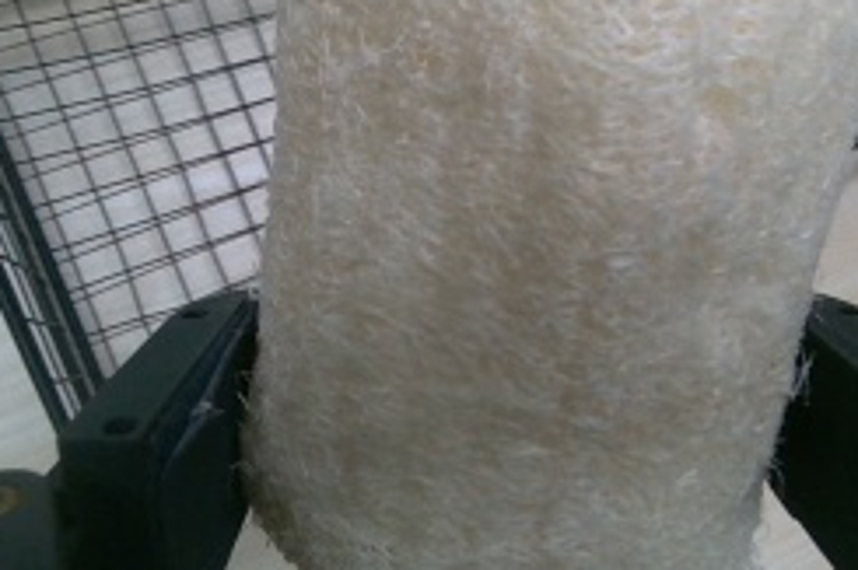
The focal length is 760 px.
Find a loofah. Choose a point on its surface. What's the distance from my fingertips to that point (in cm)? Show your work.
Where the fingertips would meet: pixel (506, 333), depth ≈ 11.2 cm
Loofah: pixel (579, 40), depth ≈ 5.9 cm
Forward = object depth - fingertip depth = 5.9 - 11.2 = -5.3 cm
Right of the fingertips ≈ 0.1 cm
Down from the fingertips ≈ -2.6 cm
Straight-line distance = sqrt(forward^2 + right^2 + down^2) = sqrt((-5.3)^2 + 0.1^2 + (-2.6)^2) = 5.9 cm
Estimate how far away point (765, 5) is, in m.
0.059
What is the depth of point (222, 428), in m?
0.079
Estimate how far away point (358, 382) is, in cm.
7.2
